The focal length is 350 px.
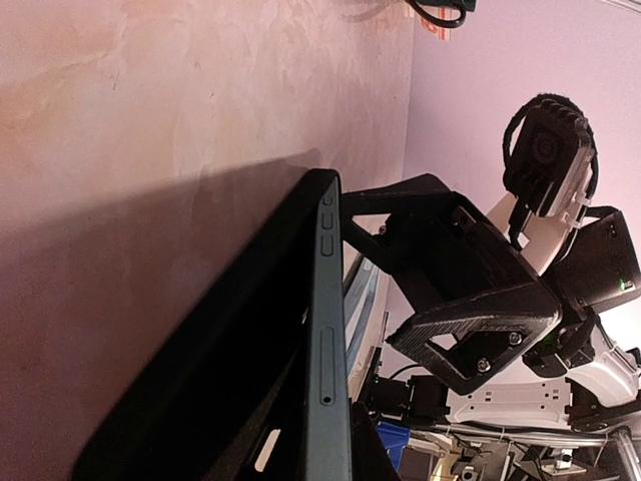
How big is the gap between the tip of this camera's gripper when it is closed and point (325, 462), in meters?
0.042

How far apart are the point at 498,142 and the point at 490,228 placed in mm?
479

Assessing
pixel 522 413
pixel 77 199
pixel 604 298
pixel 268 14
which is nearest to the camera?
pixel 77 199

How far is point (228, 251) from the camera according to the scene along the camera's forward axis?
0.316 ft

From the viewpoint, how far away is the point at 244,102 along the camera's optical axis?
90 millimetres

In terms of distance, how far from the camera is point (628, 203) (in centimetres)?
50.4

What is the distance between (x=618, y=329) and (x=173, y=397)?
0.837m

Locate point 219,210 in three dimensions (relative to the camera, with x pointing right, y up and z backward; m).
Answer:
(-0.026, 0.008, -0.089)

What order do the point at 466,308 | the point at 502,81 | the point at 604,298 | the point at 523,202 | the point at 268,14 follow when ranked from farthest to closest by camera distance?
the point at 502,81, the point at 604,298, the point at 523,202, the point at 466,308, the point at 268,14

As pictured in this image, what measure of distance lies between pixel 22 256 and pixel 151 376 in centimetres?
3.8

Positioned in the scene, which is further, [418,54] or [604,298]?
[418,54]

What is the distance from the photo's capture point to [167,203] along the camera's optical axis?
69mm

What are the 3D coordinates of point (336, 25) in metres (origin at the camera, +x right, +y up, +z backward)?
(0.007, 0.102, -0.147)

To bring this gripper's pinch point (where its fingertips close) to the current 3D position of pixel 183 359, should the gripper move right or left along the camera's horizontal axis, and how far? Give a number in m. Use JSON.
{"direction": "left", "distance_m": 0.031}

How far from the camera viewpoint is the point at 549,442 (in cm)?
68.5

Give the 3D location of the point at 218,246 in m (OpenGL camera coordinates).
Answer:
(-0.027, -0.001, -0.091)

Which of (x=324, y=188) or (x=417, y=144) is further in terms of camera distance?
(x=417, y=144)

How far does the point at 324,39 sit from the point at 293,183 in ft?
0.216

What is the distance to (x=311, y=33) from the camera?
0.123 metres

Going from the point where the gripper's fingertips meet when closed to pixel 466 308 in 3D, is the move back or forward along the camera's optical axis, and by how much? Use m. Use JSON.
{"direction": "forward", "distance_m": 0.032}

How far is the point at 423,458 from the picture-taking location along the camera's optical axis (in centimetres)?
324.9

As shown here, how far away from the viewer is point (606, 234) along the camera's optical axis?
0.182 meters

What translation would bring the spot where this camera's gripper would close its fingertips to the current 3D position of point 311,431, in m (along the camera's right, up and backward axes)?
(-0.003, 0.018, 0.039)

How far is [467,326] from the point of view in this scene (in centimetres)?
12.6

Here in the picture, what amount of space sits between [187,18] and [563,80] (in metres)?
0.695

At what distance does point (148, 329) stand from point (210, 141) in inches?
1.77
